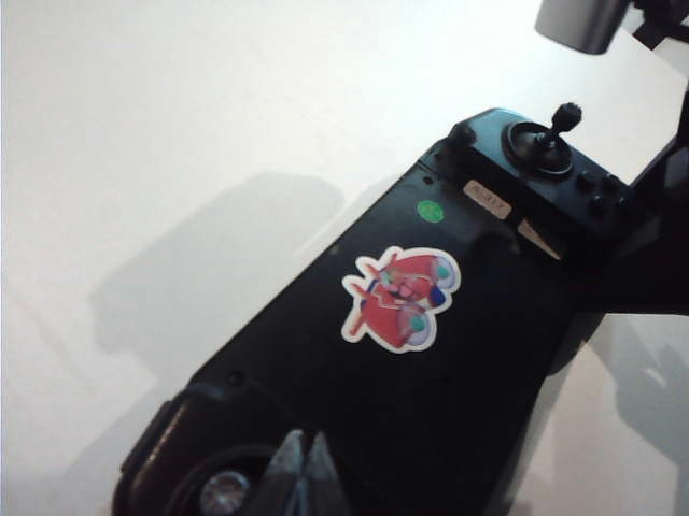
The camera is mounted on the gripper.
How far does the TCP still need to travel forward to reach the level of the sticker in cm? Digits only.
6.2

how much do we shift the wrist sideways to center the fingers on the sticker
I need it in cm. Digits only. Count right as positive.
2.3

